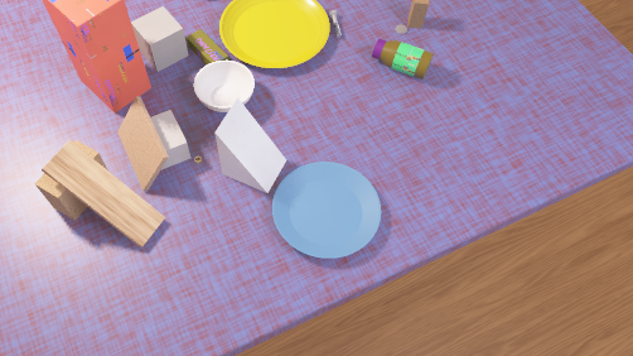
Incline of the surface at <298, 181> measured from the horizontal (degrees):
24 deg
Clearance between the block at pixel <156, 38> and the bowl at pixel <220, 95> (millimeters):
63 mm
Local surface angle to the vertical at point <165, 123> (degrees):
90 deg
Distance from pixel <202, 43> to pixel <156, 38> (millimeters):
77 mm
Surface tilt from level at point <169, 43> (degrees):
89 deg
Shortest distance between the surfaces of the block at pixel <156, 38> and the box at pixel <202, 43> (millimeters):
9 mm
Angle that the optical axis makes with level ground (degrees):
59 deg
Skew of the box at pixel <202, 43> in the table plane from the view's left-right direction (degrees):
49 deg
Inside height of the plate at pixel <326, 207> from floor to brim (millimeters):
11 mm
